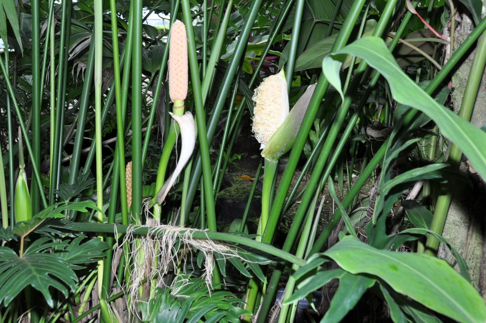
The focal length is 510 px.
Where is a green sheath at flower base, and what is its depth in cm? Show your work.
Location: (22, 189)
Endpoints: (19, 128), (22, 220)
Span in the image = sqrt((22 - 19)^2 + (220 - 128)^2) = 92 px
Real span: about 16.5 cm
Depth = focal length * real span / span in the image = 510 * 16.5 / 92 = 91.5 cm
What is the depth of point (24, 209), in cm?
92.4
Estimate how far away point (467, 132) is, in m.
0.528
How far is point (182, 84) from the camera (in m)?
0.833
